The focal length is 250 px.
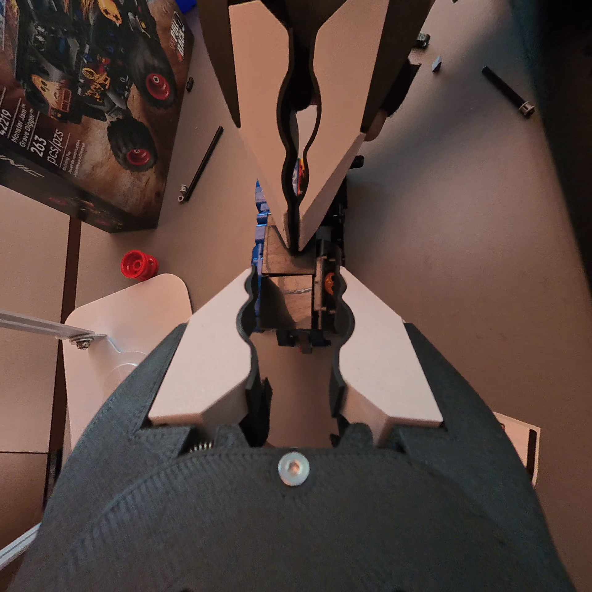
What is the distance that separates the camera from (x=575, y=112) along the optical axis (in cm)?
19.4

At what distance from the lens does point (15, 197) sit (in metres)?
0.353

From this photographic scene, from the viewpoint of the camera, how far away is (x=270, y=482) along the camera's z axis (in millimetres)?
47

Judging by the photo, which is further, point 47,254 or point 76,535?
point 47,254

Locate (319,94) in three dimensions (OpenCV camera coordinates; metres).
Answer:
(0.010, -0.085, 0.104)

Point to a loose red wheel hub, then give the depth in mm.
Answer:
(139, 265), 274 mm

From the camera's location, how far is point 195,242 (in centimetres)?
27.5

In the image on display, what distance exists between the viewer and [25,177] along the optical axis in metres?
0.197

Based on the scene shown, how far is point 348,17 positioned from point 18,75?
8.74 inches

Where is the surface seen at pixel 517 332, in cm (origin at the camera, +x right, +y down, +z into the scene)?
(17.4, 2.9, 19.4)

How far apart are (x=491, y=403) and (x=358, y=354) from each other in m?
0.183

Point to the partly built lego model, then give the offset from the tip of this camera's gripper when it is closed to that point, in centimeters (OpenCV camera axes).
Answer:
[288, 288], offset (-0.5, 1.1, -0.4)

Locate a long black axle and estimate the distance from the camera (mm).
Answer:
(205, 163), 286 mm

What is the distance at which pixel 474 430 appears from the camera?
5.9cm

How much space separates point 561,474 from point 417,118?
1.023 ft

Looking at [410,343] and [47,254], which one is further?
[47,254]

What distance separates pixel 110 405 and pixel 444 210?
10.26 inches

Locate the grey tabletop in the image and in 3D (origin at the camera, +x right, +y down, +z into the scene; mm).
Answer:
[448,288], at (130, -6, 211)

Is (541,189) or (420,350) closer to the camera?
(420,350)

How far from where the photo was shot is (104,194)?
8.96 inches

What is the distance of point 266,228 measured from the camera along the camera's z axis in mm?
161
